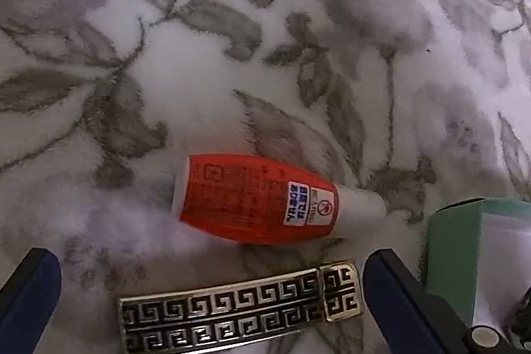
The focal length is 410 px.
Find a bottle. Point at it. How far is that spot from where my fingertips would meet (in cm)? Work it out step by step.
Where the fingertips would meet: at (208, 248), depth ≈ 13.1 cm
Bottle: at (234, 196), depth ≈ 11.9 cm
Forward = object depth − fingertip depth = 11.9 − 13.1 = -1.2 cm
Right of the fingertips ≈ 0.8 cm
Down from the fingertips ≈ -1.9 cm
Total distance = √(forward² + right² + down²) = √((-1.2)² + 0.8² + (-1.9)²) = 2.4 cm
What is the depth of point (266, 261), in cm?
13.4
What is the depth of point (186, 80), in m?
0.147
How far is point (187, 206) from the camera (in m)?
0.117
